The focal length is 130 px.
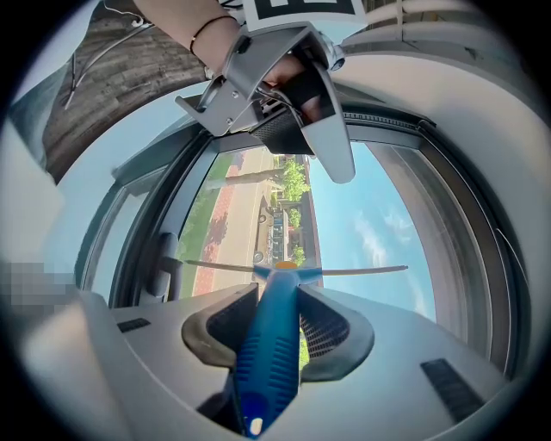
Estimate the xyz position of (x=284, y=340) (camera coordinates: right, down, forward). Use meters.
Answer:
(0.004, 0.069, 0.059)

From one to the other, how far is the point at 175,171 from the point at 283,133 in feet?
0.954

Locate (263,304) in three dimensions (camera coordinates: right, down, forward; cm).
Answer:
(-1.0, 6.0, 8.5)

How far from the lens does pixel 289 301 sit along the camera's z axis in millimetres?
88

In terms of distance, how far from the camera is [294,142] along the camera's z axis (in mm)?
134

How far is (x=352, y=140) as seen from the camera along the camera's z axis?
1.133 feet

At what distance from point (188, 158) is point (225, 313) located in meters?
0.390

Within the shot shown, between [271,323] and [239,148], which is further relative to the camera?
[239,148]

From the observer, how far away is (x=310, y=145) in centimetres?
9.6

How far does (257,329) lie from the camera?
6.5 centimetres

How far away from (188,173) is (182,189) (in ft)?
0.152

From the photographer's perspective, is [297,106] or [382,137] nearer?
[297,106]

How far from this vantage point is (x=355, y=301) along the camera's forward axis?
0.063 metres

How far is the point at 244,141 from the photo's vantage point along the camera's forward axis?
371 millimetres

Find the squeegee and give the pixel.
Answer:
(269,350)

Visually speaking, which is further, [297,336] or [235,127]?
[235,127]

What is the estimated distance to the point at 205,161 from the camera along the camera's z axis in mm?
336

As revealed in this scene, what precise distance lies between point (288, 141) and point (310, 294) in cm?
15.1
